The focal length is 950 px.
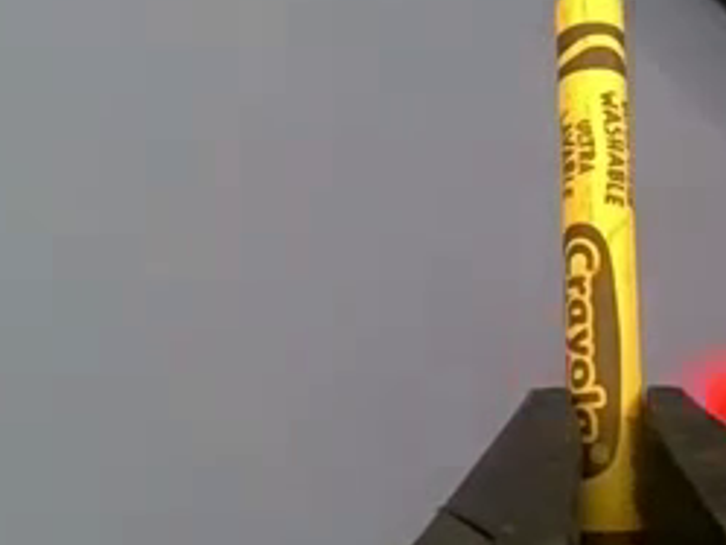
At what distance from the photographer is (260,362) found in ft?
0.660

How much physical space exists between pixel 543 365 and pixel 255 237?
67mm

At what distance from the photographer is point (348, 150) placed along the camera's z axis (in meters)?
0.215

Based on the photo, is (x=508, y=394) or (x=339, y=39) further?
(x=339, y=39)

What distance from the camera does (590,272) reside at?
0.343 feet

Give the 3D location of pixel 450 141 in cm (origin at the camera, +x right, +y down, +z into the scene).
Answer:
(2.0, -3.0, 21.5)

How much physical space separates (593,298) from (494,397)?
99mm

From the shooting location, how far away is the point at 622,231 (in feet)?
0.348

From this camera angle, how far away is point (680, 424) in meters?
0.090

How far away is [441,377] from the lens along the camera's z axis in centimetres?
20.0

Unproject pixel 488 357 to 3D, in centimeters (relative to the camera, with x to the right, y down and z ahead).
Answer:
(2.7, 1.8, 20.1)

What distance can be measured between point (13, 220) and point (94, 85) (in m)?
0.034

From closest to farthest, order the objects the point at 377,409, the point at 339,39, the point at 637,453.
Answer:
the point at 637,453 → the point at 377,409 → the point at 339,39

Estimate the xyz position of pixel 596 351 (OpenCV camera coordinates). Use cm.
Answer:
(2.5, 0.9, 10.1)

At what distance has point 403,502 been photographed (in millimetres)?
193

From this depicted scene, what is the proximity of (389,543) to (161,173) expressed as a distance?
0.092 m

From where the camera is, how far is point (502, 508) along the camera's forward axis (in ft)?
0.244

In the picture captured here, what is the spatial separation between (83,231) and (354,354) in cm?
6.2

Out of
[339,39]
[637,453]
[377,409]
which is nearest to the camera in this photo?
[637,453]

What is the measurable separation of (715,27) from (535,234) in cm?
7.2

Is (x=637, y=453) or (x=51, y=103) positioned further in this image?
(x=51, y=103)

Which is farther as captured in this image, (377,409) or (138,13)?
(138,13)

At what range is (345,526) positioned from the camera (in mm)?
192
